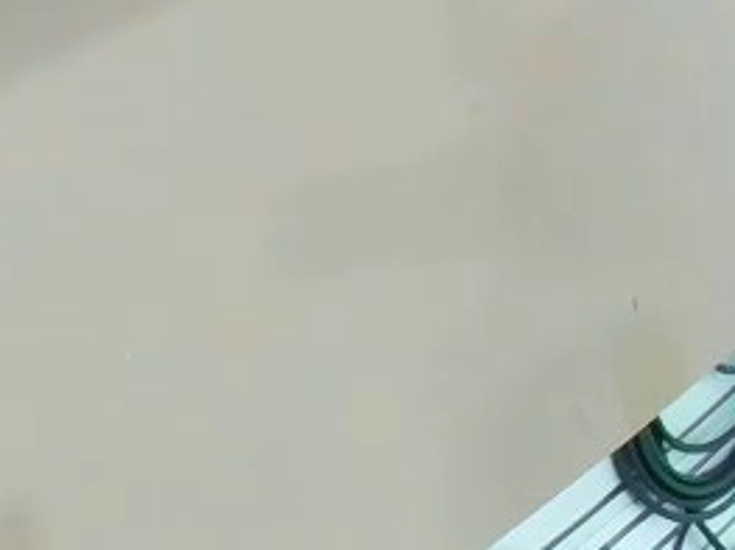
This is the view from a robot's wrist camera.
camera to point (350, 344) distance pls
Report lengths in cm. About 35.9 cm.
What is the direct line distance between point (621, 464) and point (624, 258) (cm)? Just about 24.2 cm.
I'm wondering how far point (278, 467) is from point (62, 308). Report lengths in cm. 9.4 cm or so.
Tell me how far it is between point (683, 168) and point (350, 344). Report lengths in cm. Somewhere around 19.1 cm.
